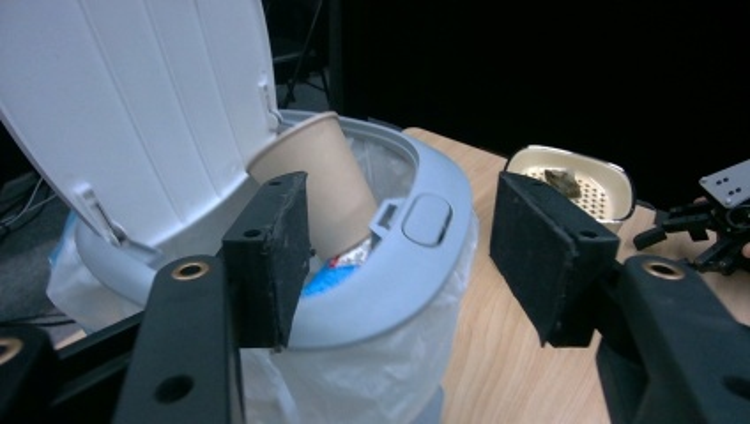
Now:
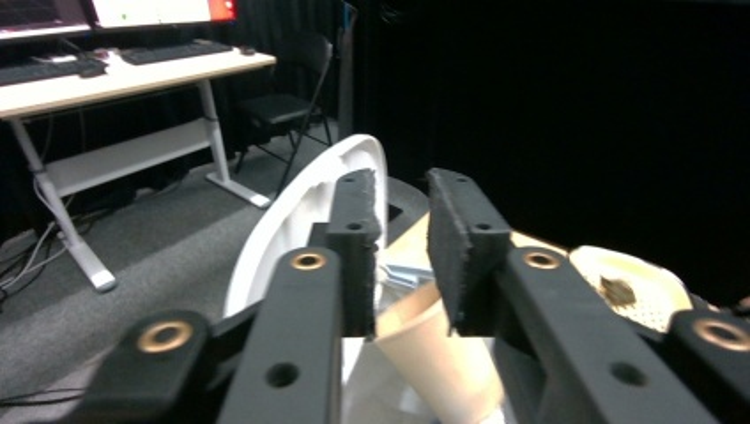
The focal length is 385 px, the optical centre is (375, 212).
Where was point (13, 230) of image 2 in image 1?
[15, 172]
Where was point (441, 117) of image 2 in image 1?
[431, 52]
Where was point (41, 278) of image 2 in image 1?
[41, 216]
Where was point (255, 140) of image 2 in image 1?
hidden
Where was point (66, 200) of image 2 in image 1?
hidden
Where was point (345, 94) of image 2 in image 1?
[334, 30]
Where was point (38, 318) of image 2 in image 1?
[38, 252]
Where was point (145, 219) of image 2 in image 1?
hidden
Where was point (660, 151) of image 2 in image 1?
[652, 76]
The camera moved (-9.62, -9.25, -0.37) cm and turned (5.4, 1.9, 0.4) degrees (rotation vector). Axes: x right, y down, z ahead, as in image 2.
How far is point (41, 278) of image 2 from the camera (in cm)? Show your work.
Same point in image 1: (41, 216)
Lens distortion: small
Corrected for the turn = (41, 216) rotated by (-5.4, -1.9, -0.4) degrees = (16, 256)
Disparity in x = 16 - 41 = -25 px
Pixels from centre = 16 - 375 = -359 px
Depth = (focal length * move right - pixels from centre * move ahead) / disparity = (385 * (-9.62) - (-359) * (-0.37)) / (-25) = (-3703.7 - 132.83) / (-25) = -3836.53 / (-25) = 153.5 cm
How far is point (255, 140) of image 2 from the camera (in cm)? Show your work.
Same point in image 1: hidden, so can't triangulate
Depth ≈ 254.2 cm
